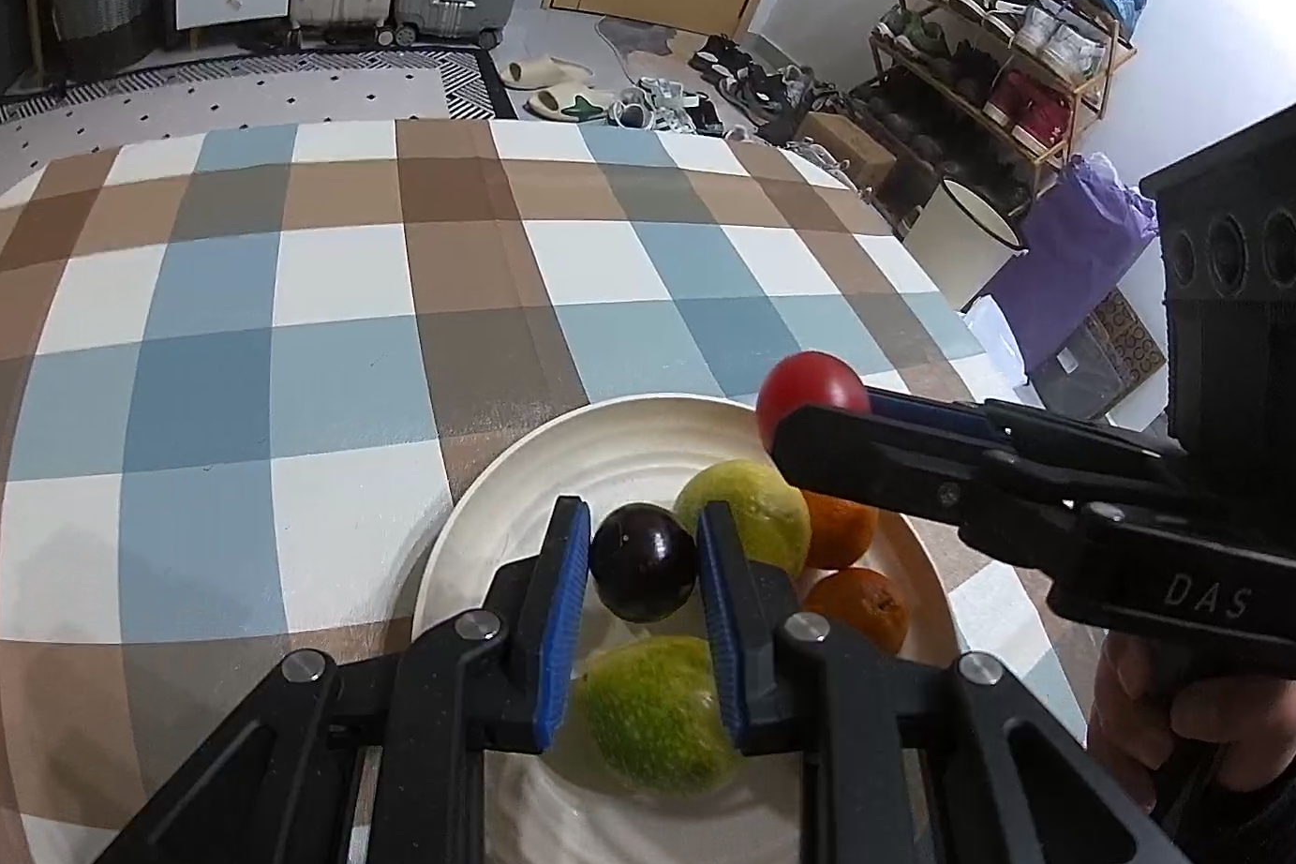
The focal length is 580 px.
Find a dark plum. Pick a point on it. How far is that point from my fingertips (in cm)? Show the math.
Where the fingertips would meet: at (642, 517), depth ≈ 13.1 cm
Dark plum: at (646, 564), depth ≈ 11.4 cm
Ahead = object depth − fingertip depth = 11.4 − 13.1 = -1.7 cm
Right of the fingertips ≈ 0.1 cm
Down from the fingertips ≈ 0.6 cm
Distance = √(ahead² + right² + down²) = √((-1.7)² + 0.1² + 0.6²) = 1.8 cm
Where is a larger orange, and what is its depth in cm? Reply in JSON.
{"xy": [843, 526], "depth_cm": 20.9}
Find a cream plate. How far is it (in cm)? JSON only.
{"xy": [635, 852], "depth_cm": 14.6}
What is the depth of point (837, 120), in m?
1.620
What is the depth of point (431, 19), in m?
1.547
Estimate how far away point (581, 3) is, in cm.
216.8
